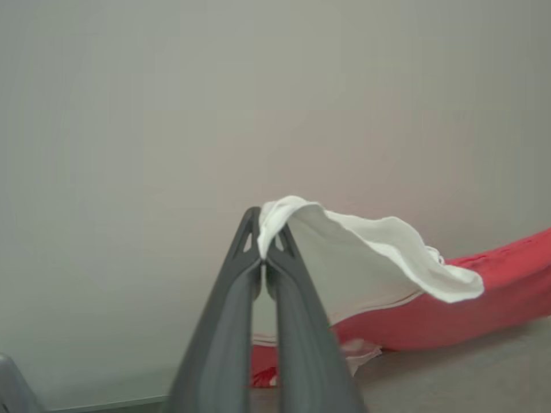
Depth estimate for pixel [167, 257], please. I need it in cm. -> 37.3 centimetres
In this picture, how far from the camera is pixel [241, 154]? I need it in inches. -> 13.1 inches
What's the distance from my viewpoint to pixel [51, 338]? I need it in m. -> 0.390 metres
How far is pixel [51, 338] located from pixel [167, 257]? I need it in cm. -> 23.0 centimetres
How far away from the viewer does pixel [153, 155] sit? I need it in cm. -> 30.9 centimetres
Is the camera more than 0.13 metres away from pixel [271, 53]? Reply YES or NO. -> YES
